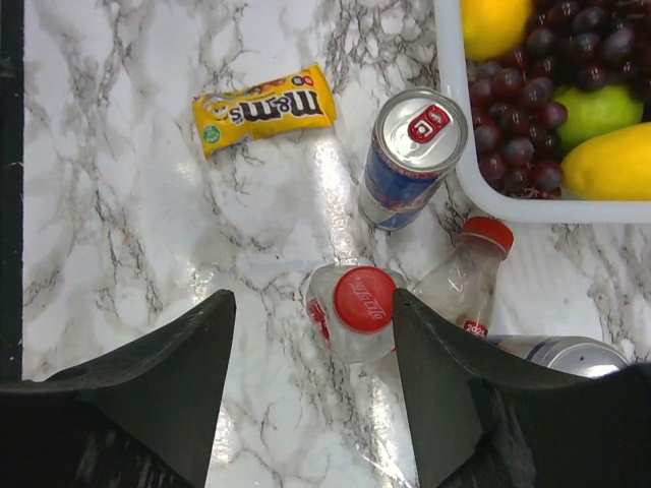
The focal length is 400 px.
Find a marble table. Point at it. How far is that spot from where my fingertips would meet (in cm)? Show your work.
Where the fingertips would meet: at (311, 299), depth ≈ 14.9 cm
Marble table: at (122, 203), depth ≈ 35.2 cm
Forward = object depth - fingertip depth = 35.2 - 14.9 = 20.3 cm
Right of the fingertips ≈ -17.6 cm
Down from the fingertips ≈ -5.7 cm
Straight-line distance = sqrt(forward^2 + right^2 + down^2) = sqrt(20.3^2 + (-17.6)^2 + (-5.7)^2) = 27.5 cm
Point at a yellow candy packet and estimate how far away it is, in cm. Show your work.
Location: (261, 107)
Edge pixels: (196, 128), (331, 93)
Apparent span = sqrt((331 - 196)^2 + (128 - 93)^2) = 139 px
Physical span ≈ 12.2 cm
Distance = focal length * physical span / apparent span = 400 * 12.2 / 139 = 35.1 cm
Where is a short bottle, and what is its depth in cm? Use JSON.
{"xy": [345, 349], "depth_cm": 21.1}
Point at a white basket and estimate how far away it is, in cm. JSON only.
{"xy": [528, 209], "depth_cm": 23.9}
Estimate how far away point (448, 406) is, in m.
0.078
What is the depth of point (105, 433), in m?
0.064
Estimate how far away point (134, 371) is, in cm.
7.8
